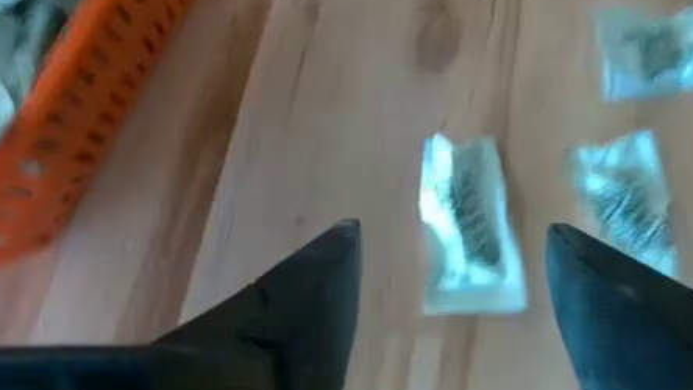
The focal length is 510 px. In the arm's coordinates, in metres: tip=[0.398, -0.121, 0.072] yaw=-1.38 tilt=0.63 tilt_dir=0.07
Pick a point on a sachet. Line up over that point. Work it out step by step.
Sachet: at (469, 220)
Spot straight below the gripper: (428, 271)
Error right in the image ≈ 0.013 m
Error up in the image ≈ 0.017 m
Image right, in the arm's axes = (cos(yaw), sin(yaw)) = (cos(-1.38), sin(-1.38)) = (0.190, -0.982)
Image up, in the arm's axes = (-sin(yaw), cos(yaw)) = (0.982, 0.190)
Move = error right × image right + error up × image up = 0.013 × (0.190, -0.982) + 0.017 × (0.982, 0.190) = (0.019, -0.010) m
New position = tip + move = (0.398, -0.121) + (0.019, -0.010) = (0.417, -0.131) m
Length of the move = √(0.019² + (-0.010)²) = 0.021 m
Lined up before moving (within 0.02 m)? 0.021 ≥ 0.02, so no
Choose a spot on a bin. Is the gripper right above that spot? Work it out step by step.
Bin: at (53, 111)
Spot straight below the gripper: (428, 271)
Error right in the image ≈ -0.105 m
Error up in the image ≈ 0.038 m
Image right, in the arm's axes = (cos(yaw), sin(yaw)) = (cos(-1.38), sin(-1.38)) = (0.190, -0.982)
Image up, in the arm's axes = (-sin(yaw), cos(yaw)) = (0.982, 0.190)
Move = error right × image right + error up × image up = -0.105 × (0.190, -0.982) + 0.038 × (0.982, 0.190) = (0.017, 0.110) m
New position = tip + move = (0.398, -0.121) + (0.017, 0.110) = (0.415, -0.011) m
Length of the move = √(0.017² + 0.110²) = 0.111 m
Lined up (within 0.02 m)? 0.111 ≥ 0.02, so no
